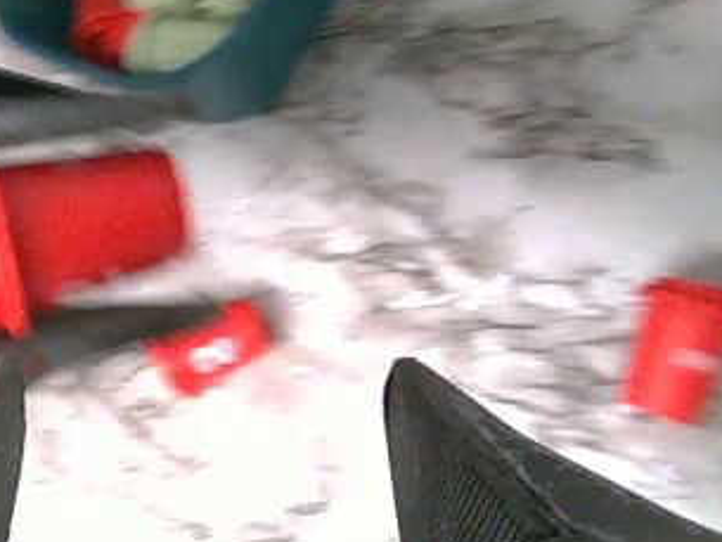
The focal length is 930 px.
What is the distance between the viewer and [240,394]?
386mm

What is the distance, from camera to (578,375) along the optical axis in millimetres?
342

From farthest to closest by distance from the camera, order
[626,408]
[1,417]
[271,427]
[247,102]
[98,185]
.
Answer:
[247,102] → [271,427] → [626,408] → [98,185] → [1,417]

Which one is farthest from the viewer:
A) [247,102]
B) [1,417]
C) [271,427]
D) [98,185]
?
[247,102]

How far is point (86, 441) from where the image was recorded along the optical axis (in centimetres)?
40.7

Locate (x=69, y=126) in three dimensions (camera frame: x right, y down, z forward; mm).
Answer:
(-53, -26, 164)

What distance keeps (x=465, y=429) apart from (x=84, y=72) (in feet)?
1.038

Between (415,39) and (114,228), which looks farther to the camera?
(415,39)

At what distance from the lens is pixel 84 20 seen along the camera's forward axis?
43.6 centimetres

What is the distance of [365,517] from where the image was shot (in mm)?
353

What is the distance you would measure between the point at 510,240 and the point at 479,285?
0.068 ft

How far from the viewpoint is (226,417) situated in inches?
15.19

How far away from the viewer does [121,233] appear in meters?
0.164

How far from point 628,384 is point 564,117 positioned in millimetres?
111

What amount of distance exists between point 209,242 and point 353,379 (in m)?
0.096

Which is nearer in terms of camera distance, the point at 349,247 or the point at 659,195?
the point at 659,195

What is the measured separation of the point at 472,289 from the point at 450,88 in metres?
0.088

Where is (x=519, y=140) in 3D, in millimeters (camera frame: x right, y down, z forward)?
(60, -51, 376)

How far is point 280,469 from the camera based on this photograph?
37.0 centimetres

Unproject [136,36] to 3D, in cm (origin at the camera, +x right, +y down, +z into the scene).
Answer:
(-9.5, -10.0, 38.6)

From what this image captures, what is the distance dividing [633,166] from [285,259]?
141 mm

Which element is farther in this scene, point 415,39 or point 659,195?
point 415,39

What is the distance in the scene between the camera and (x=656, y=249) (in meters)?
0.346
